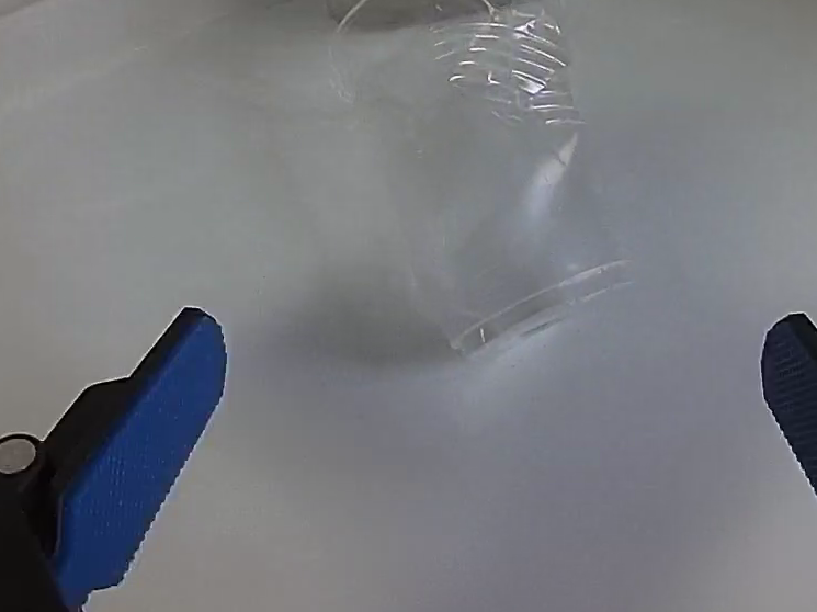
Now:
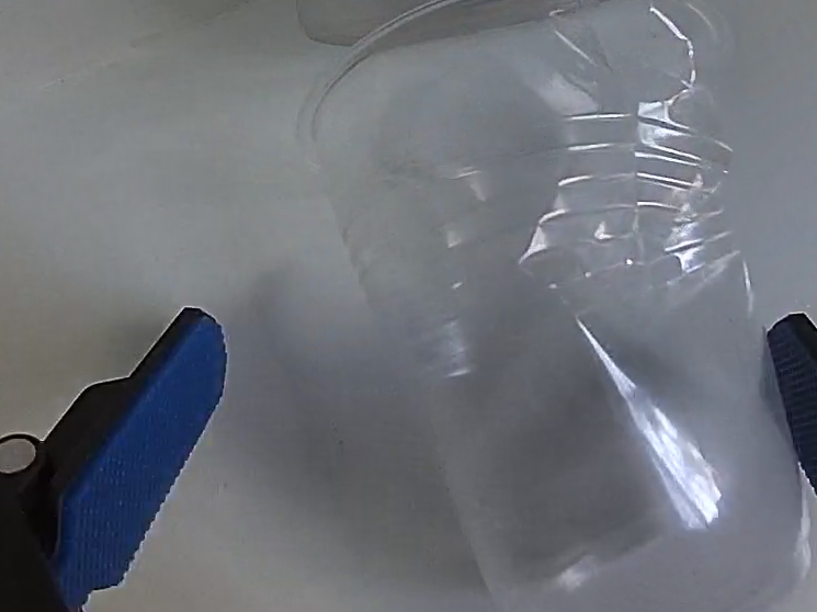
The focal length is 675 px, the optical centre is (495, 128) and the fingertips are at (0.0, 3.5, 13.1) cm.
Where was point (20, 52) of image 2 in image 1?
[123, 25]
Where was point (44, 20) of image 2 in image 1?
[145, 3]
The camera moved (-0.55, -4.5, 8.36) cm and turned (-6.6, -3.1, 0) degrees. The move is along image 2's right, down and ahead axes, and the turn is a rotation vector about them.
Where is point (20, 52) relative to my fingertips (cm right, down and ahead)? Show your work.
In image 1: (123, 25)
Lens distortion: too large to triangulate
Estimated depth ≈ 14.2 cm
Right of the camera ≈ -12.3 cm
Down from the camera ≈ -2.0 cm
From the fingertips = (right, down, depth) - fingertips = (-12.3, -2.0, 14.2) - (0.0, 3.5, 13.1) = (-12.3, -5.5, 1.1) cm
If I closed now, would that point be between the fingertips? no
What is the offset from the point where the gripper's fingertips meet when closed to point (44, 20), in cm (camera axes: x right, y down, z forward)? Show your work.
In image 1: (145, 3)
Lens distortion: too large to triangulate
Estimated depth ≈ 14.0 cm
Right of the camera ≈ -11.3 cm
Down from the camera ≈ -2.7 cm
From the fingertips = (right, down, depth) - fingertips = (-11.3, -2.7, 14.0) - (0.0, 3.5, 13.1) = (-11.3, -6.2, 0.9) cm
If I closed now, would that point be between the fingertips? no
